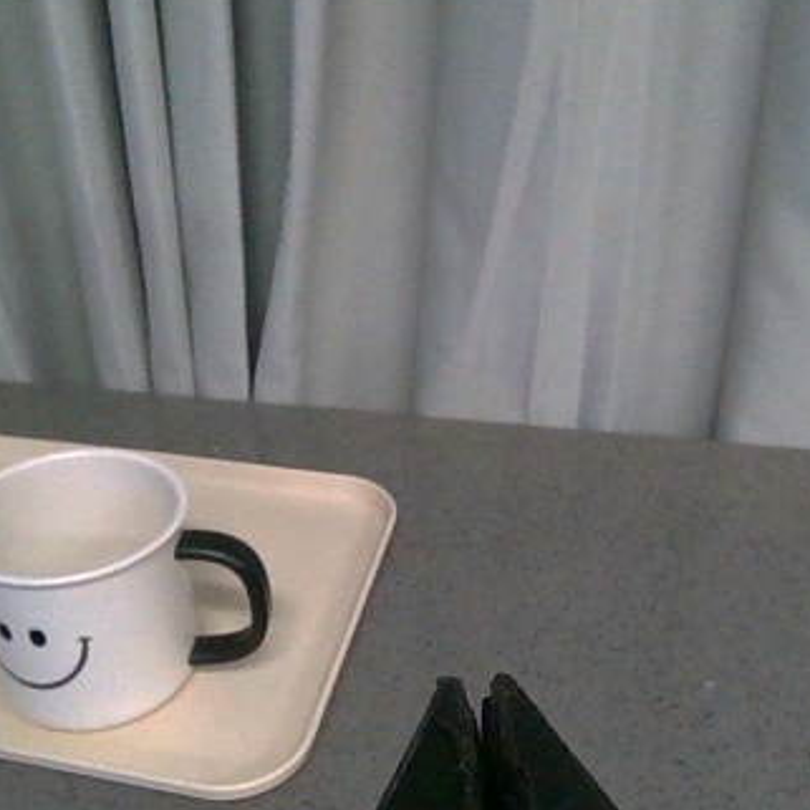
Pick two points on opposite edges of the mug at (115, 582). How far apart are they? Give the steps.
Physical size ≈ 11.5 cm
Opposite edges: (66, 453), (161, 703)
Size in the image = √((161 − 66)² + (703 − 453)²) = 267 px
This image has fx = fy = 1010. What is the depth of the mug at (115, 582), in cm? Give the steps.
Depth = focal length × physical size ÷ size in the image = 1010 × 11.5 ÷ 267 = 43.5 cm
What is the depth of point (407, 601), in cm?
49.1
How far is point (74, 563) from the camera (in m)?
0.454
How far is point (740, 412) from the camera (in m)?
0.606
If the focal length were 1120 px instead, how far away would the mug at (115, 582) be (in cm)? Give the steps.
Depth = focal length × physical size ÷ size in the image = 1120 × 11.5 ÷ 267 = 48.2 cm
